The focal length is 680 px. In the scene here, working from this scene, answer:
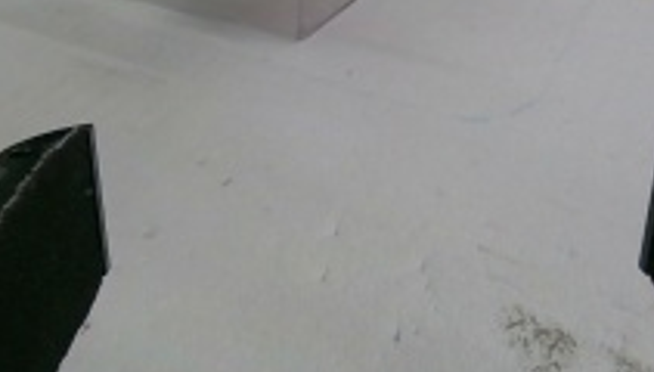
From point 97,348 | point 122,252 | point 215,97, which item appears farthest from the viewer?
point 215,97

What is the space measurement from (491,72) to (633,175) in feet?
0.256

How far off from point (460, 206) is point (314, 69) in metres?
0.101

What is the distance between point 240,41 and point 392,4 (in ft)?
0.284

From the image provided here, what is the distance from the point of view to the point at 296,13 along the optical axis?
299mm

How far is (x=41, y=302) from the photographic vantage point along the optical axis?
79mm

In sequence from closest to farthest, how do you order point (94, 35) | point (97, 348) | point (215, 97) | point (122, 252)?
point (97, 348) → point (122, 252) → point (215, 97) → point (94, 35)

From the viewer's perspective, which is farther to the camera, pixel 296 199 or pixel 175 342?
pixel 296 199

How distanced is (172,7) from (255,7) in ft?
0.173

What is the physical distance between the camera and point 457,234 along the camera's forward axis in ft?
0.683

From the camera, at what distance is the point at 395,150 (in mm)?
241

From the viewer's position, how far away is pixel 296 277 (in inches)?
7.55

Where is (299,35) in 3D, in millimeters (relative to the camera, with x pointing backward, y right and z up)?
(-305, -13, 69)

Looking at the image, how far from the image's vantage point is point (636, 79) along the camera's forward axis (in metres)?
0.286

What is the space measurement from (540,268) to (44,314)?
0.494ft

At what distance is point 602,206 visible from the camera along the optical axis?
0.220 m

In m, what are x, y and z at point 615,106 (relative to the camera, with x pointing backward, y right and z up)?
(-0.269, 0.114, 0.032)

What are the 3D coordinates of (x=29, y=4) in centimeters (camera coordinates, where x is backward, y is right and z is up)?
(-33.5, -15.3, 9.3)

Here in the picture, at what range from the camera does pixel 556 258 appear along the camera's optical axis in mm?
200

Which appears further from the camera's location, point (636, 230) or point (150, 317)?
point (636, 230)

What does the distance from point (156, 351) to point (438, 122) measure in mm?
137

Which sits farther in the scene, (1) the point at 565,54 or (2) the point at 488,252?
(1) the point at 565,54

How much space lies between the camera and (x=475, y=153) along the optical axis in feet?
0.791
